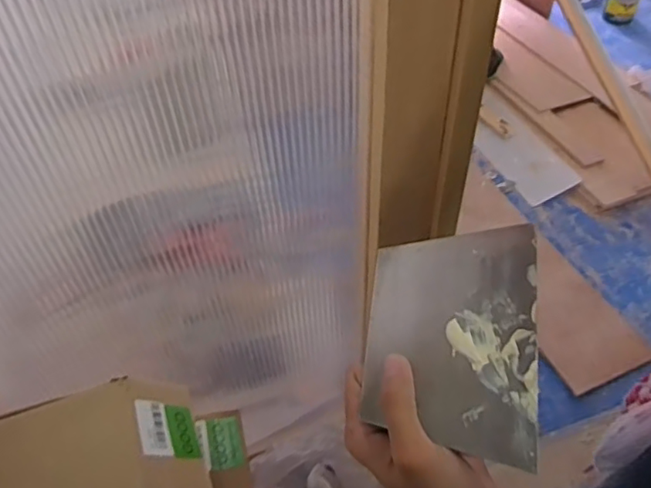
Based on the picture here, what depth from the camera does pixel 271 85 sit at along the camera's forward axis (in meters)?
2.46

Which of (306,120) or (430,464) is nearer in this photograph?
(430,464)

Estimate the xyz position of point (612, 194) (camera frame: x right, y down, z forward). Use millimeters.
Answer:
(1160, -202, 2341)

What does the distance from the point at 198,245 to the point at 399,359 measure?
729mm

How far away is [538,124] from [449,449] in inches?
102.89

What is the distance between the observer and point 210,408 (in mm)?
743

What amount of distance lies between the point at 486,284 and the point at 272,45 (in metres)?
2.26

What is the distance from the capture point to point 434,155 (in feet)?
1.46

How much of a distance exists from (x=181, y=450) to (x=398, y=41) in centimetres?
36.9

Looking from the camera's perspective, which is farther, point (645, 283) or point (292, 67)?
point (292, 67)

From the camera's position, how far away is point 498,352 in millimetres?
335

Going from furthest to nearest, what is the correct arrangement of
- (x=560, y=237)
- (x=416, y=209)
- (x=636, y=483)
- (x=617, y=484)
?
(x=560, y=237) → (x=617, y=484) → (x=636, y=483) → (x=416, y=209)

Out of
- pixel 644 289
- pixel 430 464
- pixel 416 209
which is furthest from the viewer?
pixel 644 289

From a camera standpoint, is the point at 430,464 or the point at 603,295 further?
the point at 603,295

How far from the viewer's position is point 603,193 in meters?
2.35

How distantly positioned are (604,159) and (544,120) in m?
0.35

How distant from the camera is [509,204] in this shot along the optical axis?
2342mm

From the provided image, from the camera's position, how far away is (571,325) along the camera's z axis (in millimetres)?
1905

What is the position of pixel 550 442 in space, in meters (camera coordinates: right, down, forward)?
(0.642, 0.566, 1.639)

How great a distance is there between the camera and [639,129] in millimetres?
2251

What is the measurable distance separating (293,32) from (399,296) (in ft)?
7.24

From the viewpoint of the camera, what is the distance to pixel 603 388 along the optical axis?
1818 millimetres

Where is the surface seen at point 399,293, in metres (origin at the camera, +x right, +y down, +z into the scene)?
(0.048, 0.032, 0.371)
